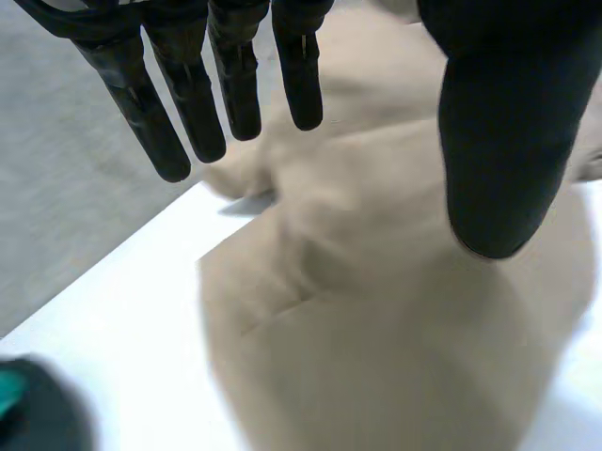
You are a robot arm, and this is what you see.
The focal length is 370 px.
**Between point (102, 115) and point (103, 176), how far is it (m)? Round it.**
0.10 metres

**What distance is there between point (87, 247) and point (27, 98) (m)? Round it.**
0.24 metres

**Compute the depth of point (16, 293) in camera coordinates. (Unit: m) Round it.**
0.55 metres

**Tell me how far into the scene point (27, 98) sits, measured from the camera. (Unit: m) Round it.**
0.53 metres

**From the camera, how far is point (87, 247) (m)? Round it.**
0.60 metres

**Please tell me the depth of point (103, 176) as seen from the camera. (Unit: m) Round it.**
0.60 metres

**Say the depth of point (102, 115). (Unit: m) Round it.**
0.59 metres

